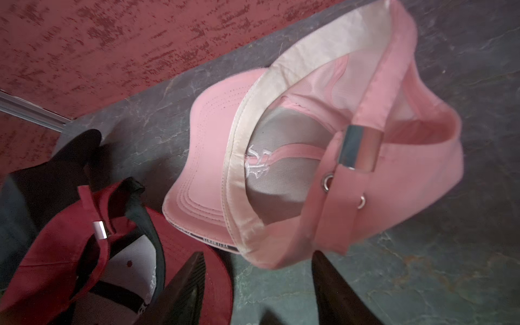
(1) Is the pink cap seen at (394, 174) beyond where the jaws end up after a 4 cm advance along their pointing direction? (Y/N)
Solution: N
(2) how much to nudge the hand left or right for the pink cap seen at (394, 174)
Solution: Right 6.9 cm
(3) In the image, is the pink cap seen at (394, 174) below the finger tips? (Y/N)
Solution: N
